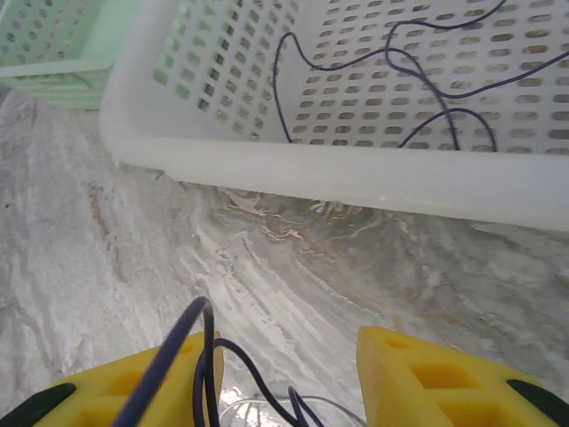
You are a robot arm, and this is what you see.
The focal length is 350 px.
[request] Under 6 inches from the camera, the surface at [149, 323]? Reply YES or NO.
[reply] NO
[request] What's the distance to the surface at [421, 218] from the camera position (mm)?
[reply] 187 millimetres
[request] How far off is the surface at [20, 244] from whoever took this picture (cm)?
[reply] 36.9 centimetres
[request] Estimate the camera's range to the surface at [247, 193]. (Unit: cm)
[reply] 24.6 centimetres
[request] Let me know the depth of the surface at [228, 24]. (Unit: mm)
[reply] 212 millimetres
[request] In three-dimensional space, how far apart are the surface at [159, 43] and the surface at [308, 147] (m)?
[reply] 0.124 metres
